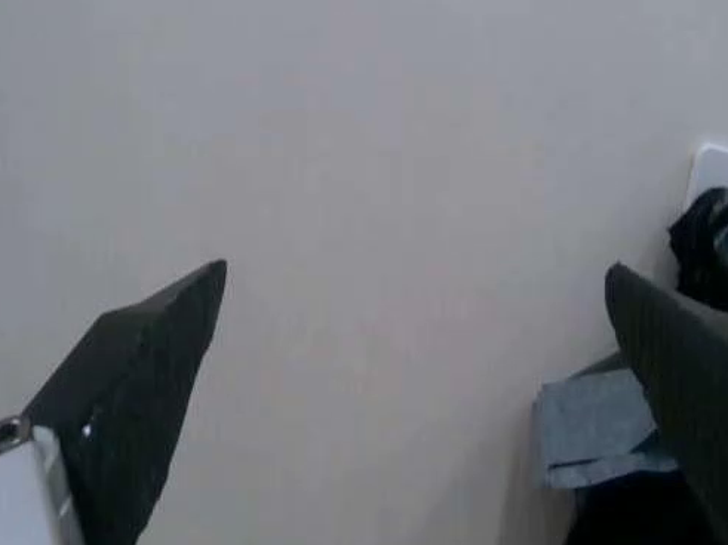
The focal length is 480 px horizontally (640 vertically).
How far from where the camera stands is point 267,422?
0.391 m

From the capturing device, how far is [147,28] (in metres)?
0.365

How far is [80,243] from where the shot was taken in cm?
37.7

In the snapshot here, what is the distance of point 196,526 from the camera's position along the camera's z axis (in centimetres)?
39.7

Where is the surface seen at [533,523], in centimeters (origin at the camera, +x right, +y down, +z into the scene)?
(14.4, 16.0, 40.1)

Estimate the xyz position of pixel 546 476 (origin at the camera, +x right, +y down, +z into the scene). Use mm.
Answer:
(127, 106, 328)

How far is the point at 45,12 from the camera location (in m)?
0.362

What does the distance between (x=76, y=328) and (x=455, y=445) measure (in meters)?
0.313

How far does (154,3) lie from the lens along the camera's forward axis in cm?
36.3

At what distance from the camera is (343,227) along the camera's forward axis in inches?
14.93

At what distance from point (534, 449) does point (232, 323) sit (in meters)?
0.261

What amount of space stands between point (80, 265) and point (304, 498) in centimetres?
22.6

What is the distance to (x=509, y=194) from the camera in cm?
37.9

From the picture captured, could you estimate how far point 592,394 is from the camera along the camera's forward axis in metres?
0.330

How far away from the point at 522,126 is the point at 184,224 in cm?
27.1

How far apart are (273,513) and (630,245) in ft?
1.102

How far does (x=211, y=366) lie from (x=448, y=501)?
0.212 metres

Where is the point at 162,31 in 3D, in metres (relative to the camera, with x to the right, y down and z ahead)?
(-0.152, -0.136, 0.365)
